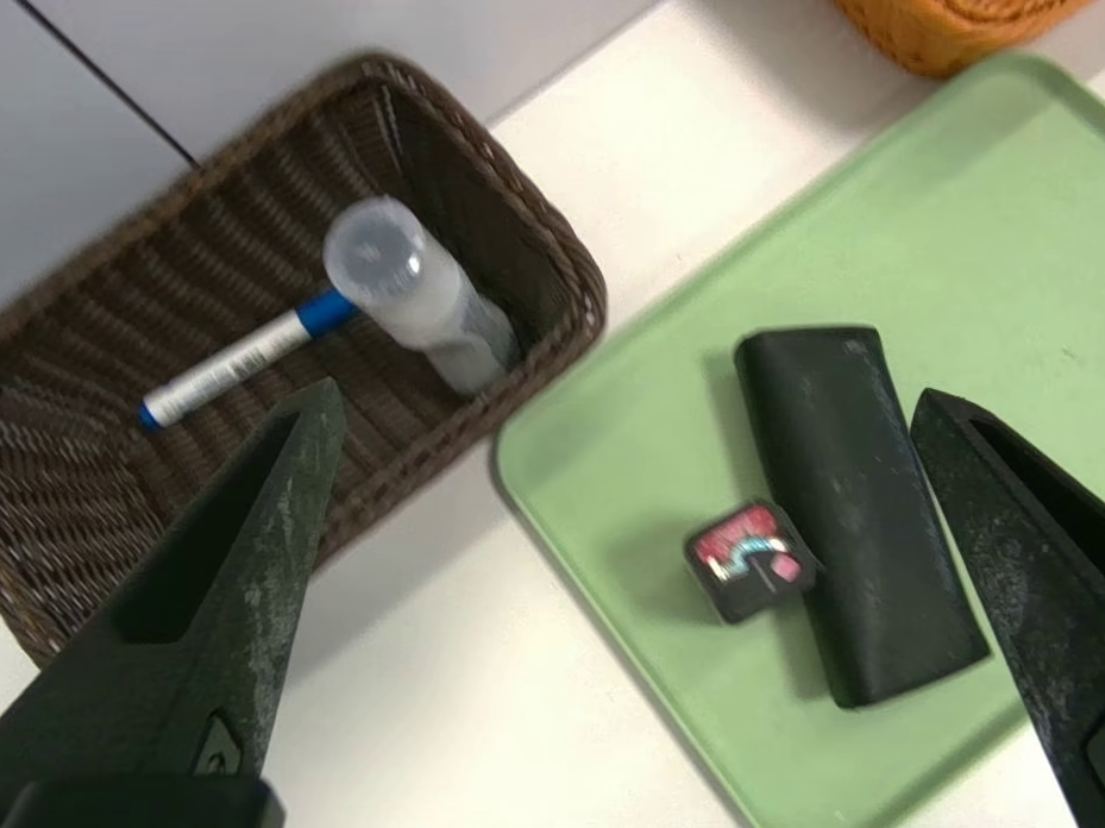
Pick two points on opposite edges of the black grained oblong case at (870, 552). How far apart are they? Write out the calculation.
Physical size ≈ 17.1 cm
Edge pixels: (796, 329), (915, 687)
Size in pixels = √((915 - 796)² + (687 - 329)²) = 377 px
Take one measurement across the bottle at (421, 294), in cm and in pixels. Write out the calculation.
Physical size ≈ 3.9 cm
Edge pixels: (385, 331), (456, 260)
Size in pixels = √((456 - 385)² + (331 - 260)²) = 100 px
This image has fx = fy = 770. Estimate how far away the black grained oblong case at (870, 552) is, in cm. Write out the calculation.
Distance from the camera = focal length · physical size / size in pixels = 770 · 17.1 / 377 = 34.9 cm
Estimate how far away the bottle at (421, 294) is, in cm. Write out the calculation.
Distance from the camera = focal length · physical size / size in pixels = 770 · 3.9 / 100 = 30.0 cm
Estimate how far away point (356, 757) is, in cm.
39.6
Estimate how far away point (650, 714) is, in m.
0.38
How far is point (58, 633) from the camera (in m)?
0.33
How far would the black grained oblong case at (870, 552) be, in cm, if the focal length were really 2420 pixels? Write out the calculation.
Distance from the camera = focal length · physical size / size in pixels = 2420 · 17.1 / 377 = 109.8 cm
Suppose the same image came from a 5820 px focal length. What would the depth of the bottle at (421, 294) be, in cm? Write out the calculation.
Distance from the camera = focal length · physical size / size in pixels = 5820 · 3.9 / 100 = 227.0 cm
